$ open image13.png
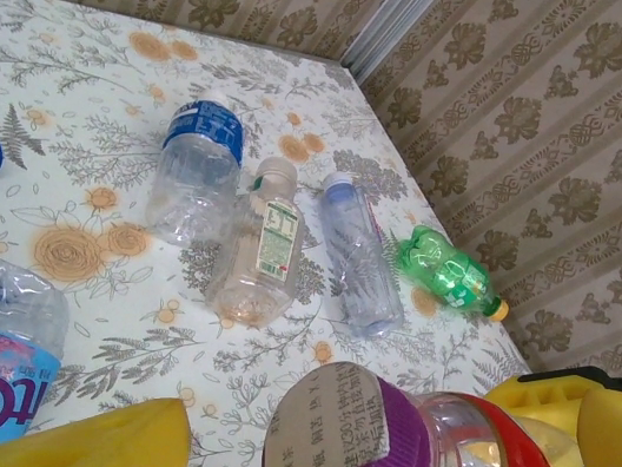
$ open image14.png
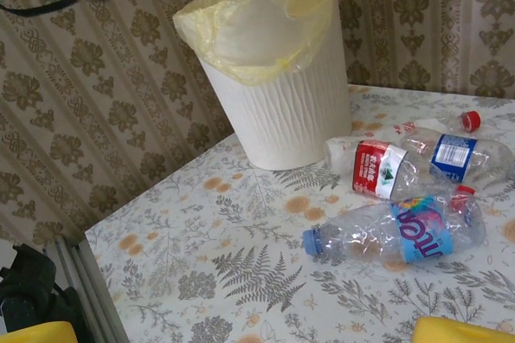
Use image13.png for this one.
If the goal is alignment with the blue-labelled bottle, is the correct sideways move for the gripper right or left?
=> left
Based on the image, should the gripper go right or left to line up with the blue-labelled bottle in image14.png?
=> right
